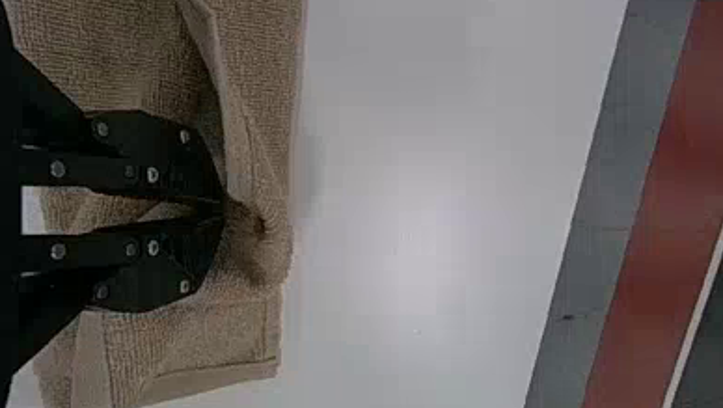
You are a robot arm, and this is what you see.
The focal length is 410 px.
Prompt: How far apart, point to point, are pixel (x=587, y=231) and pixel (x=582, y=97) in centimetres?
Response: 156.1 centimeters

Prompt: depth of pixel (x=707, y=256)
Measure in centimetres.
Response: 223.3 centimeters

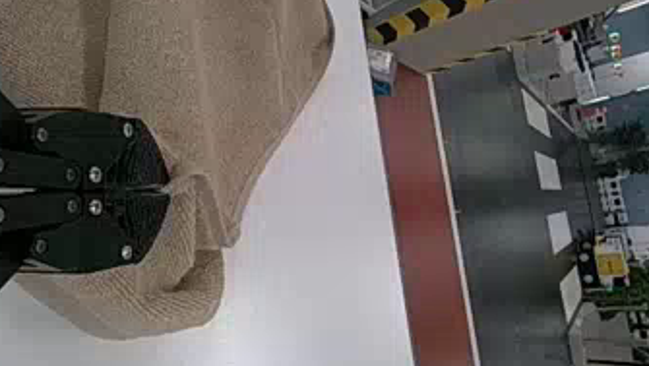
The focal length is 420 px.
Prompt: How far apart, point to point, are pixel (x=508, y=41) and pixel (x=262, y=277) in centimetres?
Response: 273.6 centimeters

Prompt: depth of pixel (x=444, y=208)
Measure in centimetres.
Response: 291.2 centimeters

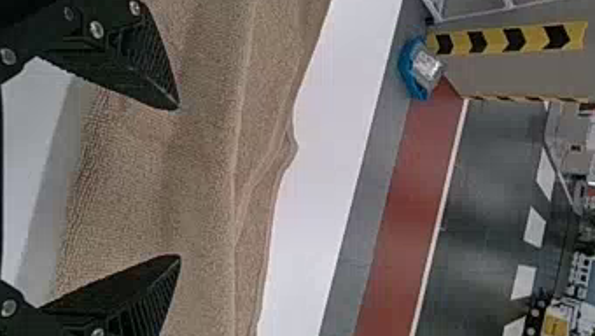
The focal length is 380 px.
Prompt: How far apart, point to point, are pixel (x=583, y=46) and pixel (x=112, y=191) in centimetres?
Response: 219.5 centimeters

Prompt: depth of pixel (x=121, y=244)
Measure in centimetres.
Response: 24.2 centimeters

